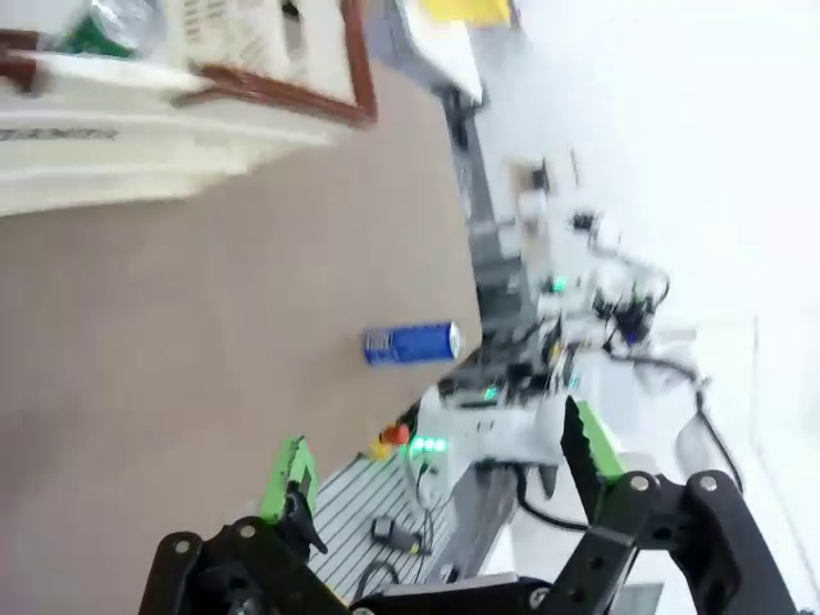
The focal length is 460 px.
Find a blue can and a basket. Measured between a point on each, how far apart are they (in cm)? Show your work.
Blue can: at (410, 344), depth ~ 60.7 cm
Basket: at (155, 104), depth ~ 16.5 cm
Gap in the image plane ~ 15.9 cm
Depth gap = 60.7 - 16.5 = 44.2 cm
Distance = sqrt(gap in the image plane**2 + depth gap**2) = sqrt(15.9**2 + 44.2**2) = 47.0 cm
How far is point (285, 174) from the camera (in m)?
0.507
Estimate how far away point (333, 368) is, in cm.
57.1
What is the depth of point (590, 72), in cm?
352.3
